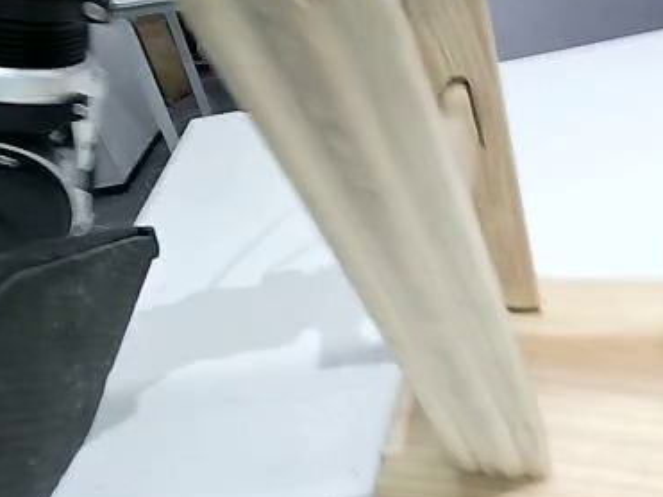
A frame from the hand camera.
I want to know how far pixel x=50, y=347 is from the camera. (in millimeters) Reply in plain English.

The estimated depth of pixel x=50, y=347 from the camera is 78 millimeters.

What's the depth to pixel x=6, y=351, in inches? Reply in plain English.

The distance between the lens and pixel x=6, y=351 is 2.8 inches.

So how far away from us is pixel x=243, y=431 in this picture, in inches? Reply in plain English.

From the lens, pixel x=243, y=431 is about 11.2 inches away.

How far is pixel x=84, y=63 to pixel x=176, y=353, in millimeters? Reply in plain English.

The direct distance between pixel x=84, y=63 and pixel x=176, y=353 works out to 169 millimeters.

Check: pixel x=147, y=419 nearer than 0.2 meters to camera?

No.

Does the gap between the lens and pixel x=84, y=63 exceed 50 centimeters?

No.

